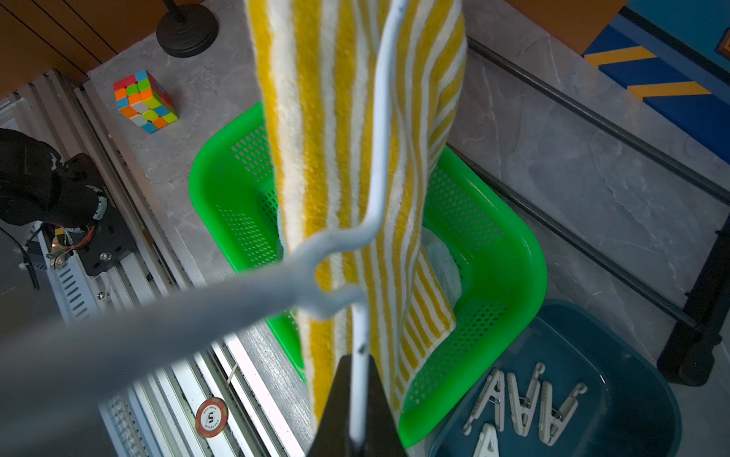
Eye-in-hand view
Measure how much further back the spot at pixel column 69, row 98 is relative to the spot at pixel column 131, row 400. -> 14.6 cm
Please compare the loose clothespins at column 525, row 398 and the spot at pixel column 110, row 147 and say which is nearer to the camera. -> the loose clothespins at column 525, row 398
Estimate how far from the lens the dark tray at column 632, row 395 is. -> 28.2 cm
Could you figure out which of the spot at pixel column 323, row 75 and the spot at pixel column 252, row 195 is farther away? -> the spot at pixel column 252, row 195
distance from the loose clothespins at column 525, row 398 to the dark tray at column 632, row 395? -> 10.6 cm
What is the depth value of the spot at pixel column 261, row 238? -> 35.6 cm
